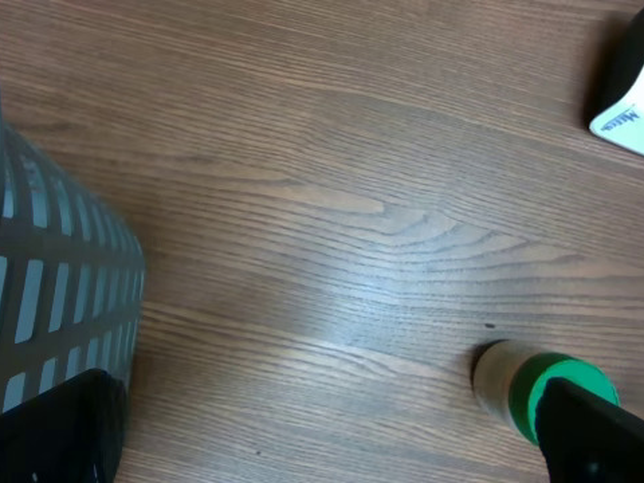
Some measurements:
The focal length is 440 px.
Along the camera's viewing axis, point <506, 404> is 29.8 centimeters out.
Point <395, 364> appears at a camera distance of 35.8 centimeters.
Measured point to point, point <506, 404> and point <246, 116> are 29.6 centimeters apart.
